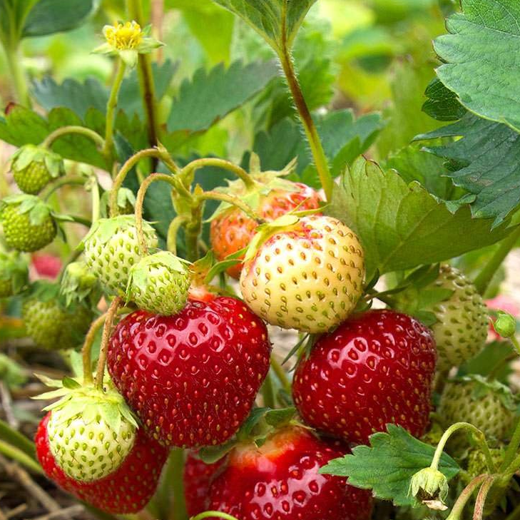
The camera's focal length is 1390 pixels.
Q1. Work out how far the ripe red strawberry at (x=289, y=507) is from the camera's viewpoint.
A1. 28.4 centimeters.

Q2. How far from the camera would you say the unripe green strawberry at (x=304, y=274) is?
A2. 26.7 centimeters.

Q3. To pick up the unripe green strawberry at (x=304, y=274), how wide is it across?
A3. 2.5 centimeters.

